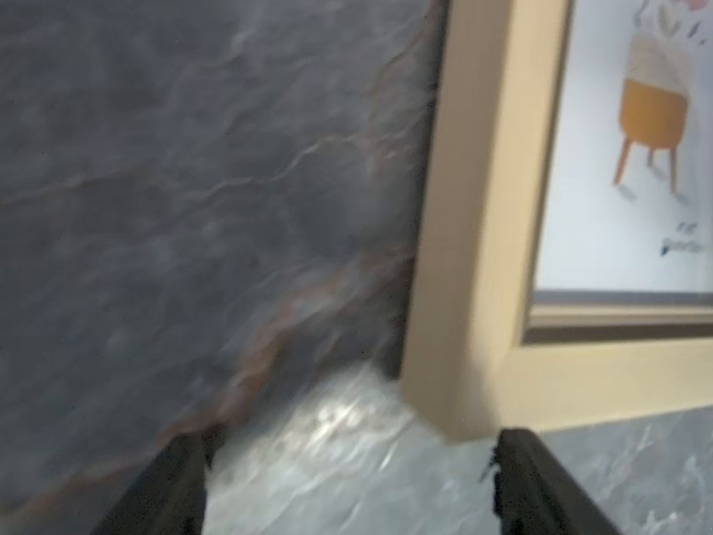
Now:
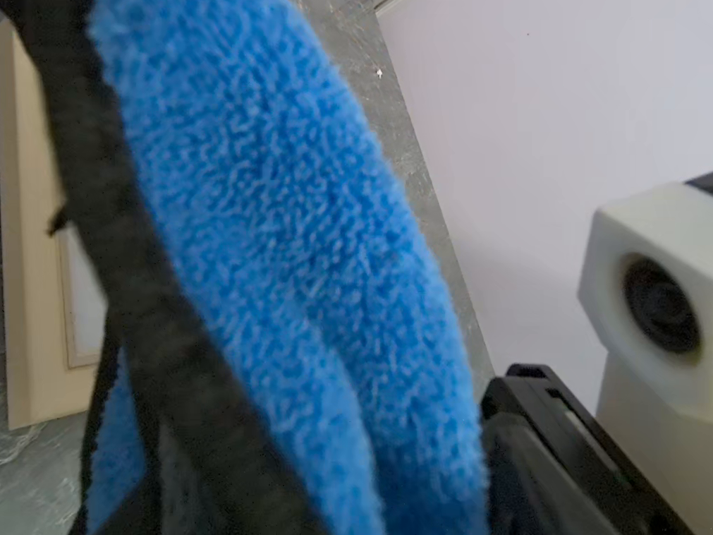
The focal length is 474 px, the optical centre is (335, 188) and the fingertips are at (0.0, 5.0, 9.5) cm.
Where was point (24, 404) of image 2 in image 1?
[445, 367]
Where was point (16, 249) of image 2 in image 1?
[478, 69]
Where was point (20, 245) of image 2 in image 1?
[496, 63]
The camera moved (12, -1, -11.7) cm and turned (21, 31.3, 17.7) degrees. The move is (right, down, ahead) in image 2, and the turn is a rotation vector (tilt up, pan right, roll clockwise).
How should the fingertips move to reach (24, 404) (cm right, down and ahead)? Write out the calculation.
Match in image 1: (445, 367)
Lens distortion: small
Corrected for the turn = (445, 367) rotated by (-21, -31.3, -17.7) degrees = (269, 595)
Parallax in x = 269 - 24 = 245 px
Pixels from centre = 269 - 335 = -66 px
Depth = (focal length · move right - pixels from centre · move ahead) / parallax = (474 · 12 - (-66) · (-11.7)) / 245 = (5688 - 772.2) / 245 = 4915.8 / 245 = 20.1 cm
Right of the camera ≈ -13.3 cm
Down from the camera ≈ 8.6 cm
From the fingertips = (right, down, depth) - fingertips = (-13.3, 8.6, 20.1) - (0.0, 5.0, 9.5) = (-13.3, 3.6, 10.6) cm
Would the fingertips close on that exact spot? no
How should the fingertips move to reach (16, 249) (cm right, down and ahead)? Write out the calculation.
Match in image 1: (478, 69)
Lens distortion: small
Corrected for the turn = (478, 69) rotated by (-21, -31.3, -17.7) degrees = (198, 251)
Parallax in x = 198 - 16 = 182 px
Pixels from centre = 198 - 335 = -137 px
Depth = (focal length · move right - pixels from centre · move ahead) / parallax = (474 · 12 - (-137) · (-11.7)) / 182 = (5688 - 1602.9) / 182 = 4085.1 / 182 = 22.4 cm
Right of the camera ≈ -15.1 cm
Down from the camera ≈ 2.7 cm
From the fingertips = (right, down, depth) - fingertips = (-15.1, 2.7, 22.4) - (0.0, 5.0, 9.5) = (-15.1, -2.3, 12.9) cm
Would the fingertips close on that exact spot? no
